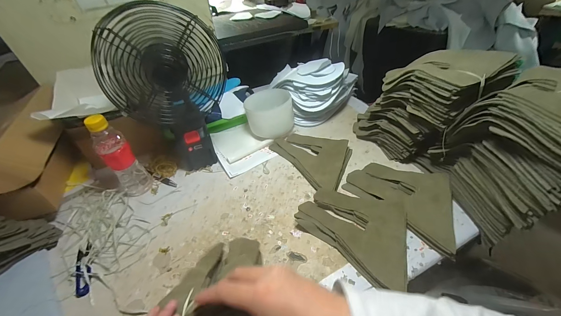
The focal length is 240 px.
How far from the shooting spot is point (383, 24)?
1.68 m

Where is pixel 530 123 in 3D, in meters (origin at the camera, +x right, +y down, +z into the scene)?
(0.306, -0.042, 0.295)

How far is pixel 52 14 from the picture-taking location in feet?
1.76

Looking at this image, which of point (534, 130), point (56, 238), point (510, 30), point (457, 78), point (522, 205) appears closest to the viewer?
point (534, 130)

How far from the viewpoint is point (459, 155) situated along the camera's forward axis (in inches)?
17.46

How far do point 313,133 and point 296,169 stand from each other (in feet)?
0.49

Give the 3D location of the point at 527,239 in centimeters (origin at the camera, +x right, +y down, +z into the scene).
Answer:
(126.6, 41.8, 123.3)

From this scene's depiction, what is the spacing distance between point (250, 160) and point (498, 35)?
2.00 metres

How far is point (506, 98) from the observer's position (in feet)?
1.05

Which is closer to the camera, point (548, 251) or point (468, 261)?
point (468, 261)

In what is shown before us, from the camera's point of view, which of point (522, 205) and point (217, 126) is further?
point (217, 126)

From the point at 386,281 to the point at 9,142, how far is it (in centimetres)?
67.4

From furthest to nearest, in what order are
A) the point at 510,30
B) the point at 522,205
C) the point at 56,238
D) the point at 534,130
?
the point at 510,30
the point at 56,238
the point at 522,205
the point at 534,130

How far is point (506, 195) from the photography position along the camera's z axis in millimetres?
353

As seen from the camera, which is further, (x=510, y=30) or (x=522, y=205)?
(x=510, y=30)

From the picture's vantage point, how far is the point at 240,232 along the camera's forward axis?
1.494ft

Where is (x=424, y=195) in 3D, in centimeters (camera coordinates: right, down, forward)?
(27.2, 7.2, 45.6)

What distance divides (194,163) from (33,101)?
366 millimetres

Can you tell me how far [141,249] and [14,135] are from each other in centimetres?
31.1

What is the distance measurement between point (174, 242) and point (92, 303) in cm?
13.9

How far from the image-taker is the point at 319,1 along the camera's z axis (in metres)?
2.06

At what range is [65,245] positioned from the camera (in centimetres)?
45.6

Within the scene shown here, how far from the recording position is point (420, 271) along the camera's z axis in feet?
1.23
